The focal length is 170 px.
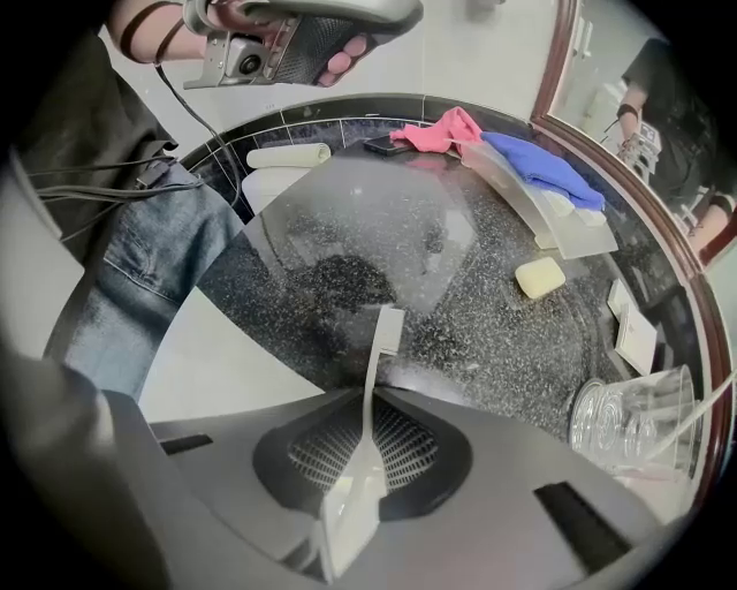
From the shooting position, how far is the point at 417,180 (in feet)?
0.700

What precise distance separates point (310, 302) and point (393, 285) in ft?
0.232

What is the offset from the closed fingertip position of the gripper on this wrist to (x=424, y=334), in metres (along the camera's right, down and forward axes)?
(0.046, -0.027, 0.016)

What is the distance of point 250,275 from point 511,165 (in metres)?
0.318

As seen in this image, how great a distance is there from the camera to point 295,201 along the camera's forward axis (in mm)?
209

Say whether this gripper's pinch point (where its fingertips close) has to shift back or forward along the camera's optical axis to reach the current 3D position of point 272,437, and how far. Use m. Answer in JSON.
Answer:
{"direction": "back", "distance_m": 0.062}

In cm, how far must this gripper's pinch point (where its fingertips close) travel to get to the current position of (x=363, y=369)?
1.0

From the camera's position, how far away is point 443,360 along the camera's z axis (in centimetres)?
11.4

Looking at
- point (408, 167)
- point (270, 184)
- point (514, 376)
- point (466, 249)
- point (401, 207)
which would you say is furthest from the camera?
point (270, 184)

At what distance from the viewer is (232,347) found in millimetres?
126

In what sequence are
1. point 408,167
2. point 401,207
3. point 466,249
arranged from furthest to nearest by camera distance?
1. point 408,167
2. point 401,207
3. point 466,249

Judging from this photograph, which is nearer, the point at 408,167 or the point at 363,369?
the point at 363,369

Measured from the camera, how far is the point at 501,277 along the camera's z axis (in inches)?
5.46

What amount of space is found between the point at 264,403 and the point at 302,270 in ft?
0.386

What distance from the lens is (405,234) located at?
16.6 cm

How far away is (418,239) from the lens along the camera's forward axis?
16.3 centimetres

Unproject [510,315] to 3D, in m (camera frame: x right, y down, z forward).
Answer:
(0.118, 0.014, 0.123)

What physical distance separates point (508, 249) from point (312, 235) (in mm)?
210

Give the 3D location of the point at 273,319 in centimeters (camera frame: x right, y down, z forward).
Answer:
(-8.3, 1.8, 13.5)

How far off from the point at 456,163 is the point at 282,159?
569 mm

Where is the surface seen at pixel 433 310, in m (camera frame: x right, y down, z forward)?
(0.049, 0.009, 0.130)

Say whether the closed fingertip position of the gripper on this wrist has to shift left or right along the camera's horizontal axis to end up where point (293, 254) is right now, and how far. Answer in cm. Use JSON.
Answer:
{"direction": "left", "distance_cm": 7.3}

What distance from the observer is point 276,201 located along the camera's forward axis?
0.215m

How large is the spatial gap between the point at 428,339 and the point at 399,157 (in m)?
0.309

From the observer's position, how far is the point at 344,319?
0.433 ft
